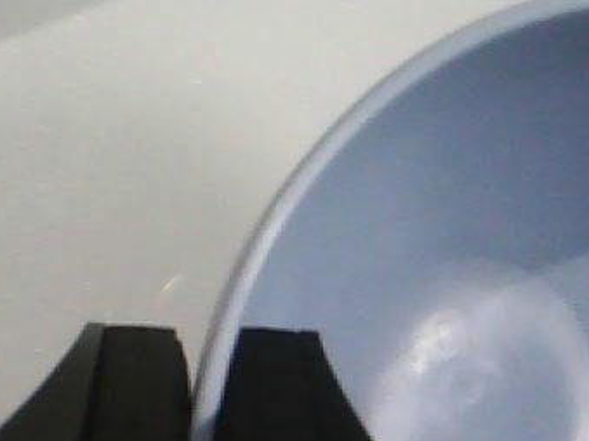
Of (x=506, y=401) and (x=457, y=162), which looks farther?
(x=506, y=401)

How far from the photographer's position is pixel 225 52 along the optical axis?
296 millimetres

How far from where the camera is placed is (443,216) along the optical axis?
15.5 cm

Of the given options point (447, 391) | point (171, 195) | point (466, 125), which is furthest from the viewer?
point (171, 195)

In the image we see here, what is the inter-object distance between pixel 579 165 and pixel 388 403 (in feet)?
0.181

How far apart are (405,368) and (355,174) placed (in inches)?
1.74

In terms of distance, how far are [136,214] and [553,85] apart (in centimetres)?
16.8

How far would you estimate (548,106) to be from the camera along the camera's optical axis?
5.74 inches

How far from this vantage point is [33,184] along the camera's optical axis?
0.275 m

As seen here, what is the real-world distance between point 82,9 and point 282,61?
0.072 meters

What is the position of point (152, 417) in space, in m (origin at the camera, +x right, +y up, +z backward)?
(-0.016, -0.022, -0.093)

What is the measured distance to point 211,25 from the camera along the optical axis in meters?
0.296

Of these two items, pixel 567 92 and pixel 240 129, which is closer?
pixel 567 92

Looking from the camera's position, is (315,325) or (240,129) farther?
(240,129)

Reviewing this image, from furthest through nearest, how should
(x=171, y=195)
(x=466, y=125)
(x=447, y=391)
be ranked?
1. (x=171, y=195)
2. (x=447, y=391)
3. (x=466, y=125)

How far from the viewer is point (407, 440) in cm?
16.5

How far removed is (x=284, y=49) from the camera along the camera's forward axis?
30.0 centimetres

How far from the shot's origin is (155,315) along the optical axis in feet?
0.910

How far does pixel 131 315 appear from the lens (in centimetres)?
27.6

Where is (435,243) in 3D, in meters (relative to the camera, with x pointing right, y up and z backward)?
(0.025, -0.004, -0.158)

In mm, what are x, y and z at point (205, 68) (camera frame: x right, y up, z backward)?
(-31, 53, -294)
